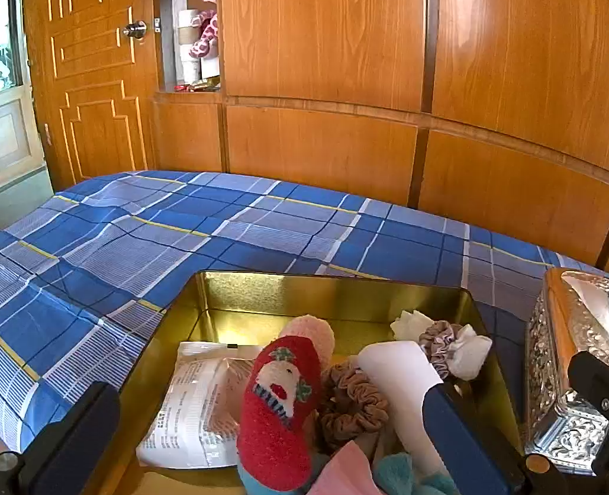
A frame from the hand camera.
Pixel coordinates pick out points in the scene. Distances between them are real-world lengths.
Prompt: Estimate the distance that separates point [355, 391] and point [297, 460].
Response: around 6.2 cm

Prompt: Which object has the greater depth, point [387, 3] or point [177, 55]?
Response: point [177, 55]

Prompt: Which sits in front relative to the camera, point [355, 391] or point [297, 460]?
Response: point [297, 460]

